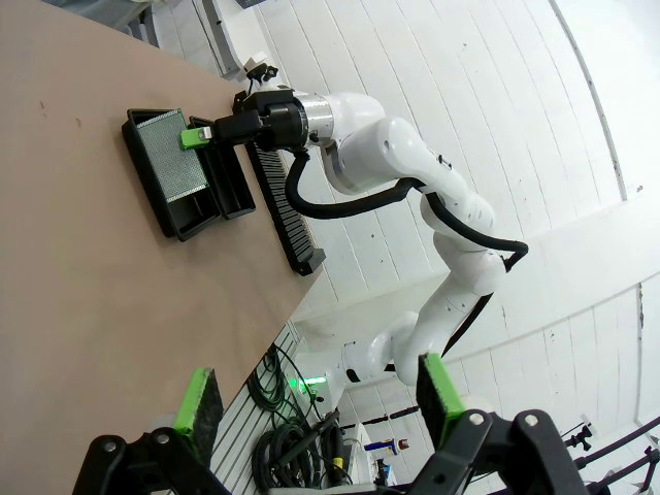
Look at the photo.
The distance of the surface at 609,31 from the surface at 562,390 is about 2.4 m.
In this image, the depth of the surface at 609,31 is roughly 1.5 m.
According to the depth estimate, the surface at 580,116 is 1.7 m from the camera.
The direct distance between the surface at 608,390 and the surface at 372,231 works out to 2.1 m.
